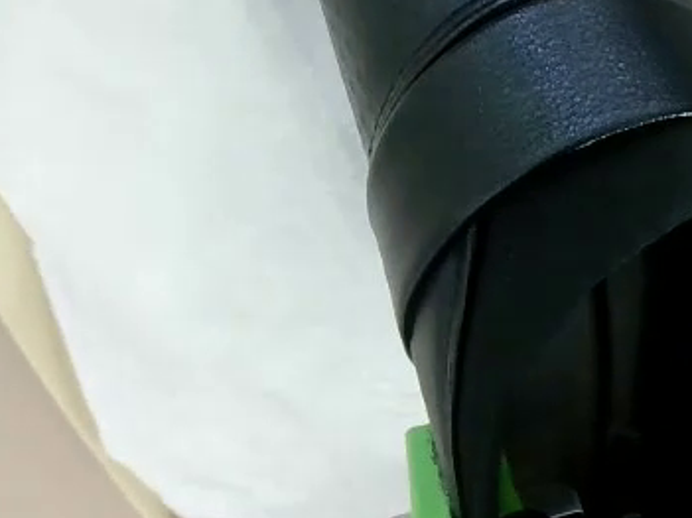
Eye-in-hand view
Operator: depth of the spot at (233, 209)
I need it in cm.
Robot: About 30.1 centimetres.
Operator: depth of the spot at (261, 87)
I need it in cm.
Robot: About 25.8 centimetres.
Operator: depth of the spot at (460, 245)
I need it in cm.
Robot: About 9.3 centimetres.
Operator: depth of the spot at (194, 170)
I need it in cm.
Robot: About 29.9 centimetres.
